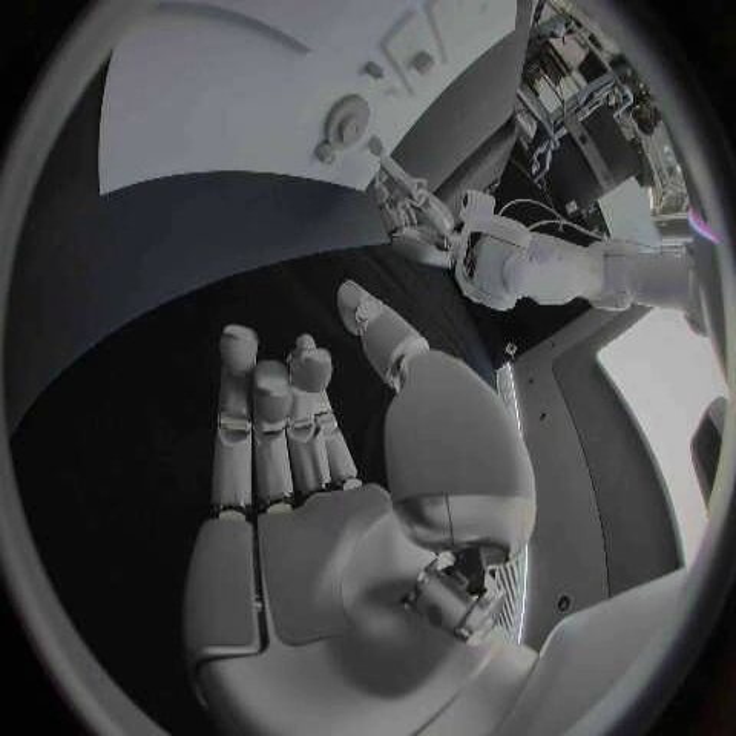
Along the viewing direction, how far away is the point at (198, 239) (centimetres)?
The depth is 17.3 centimetres.
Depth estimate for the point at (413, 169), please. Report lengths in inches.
Depth: 16.0 inches.
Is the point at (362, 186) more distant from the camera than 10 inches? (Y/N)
Y
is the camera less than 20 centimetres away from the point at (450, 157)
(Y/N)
N
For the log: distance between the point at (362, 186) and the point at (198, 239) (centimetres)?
Approximately 29.3 centimetres.
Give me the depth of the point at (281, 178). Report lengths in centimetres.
Maybe 20.1 centimetres.
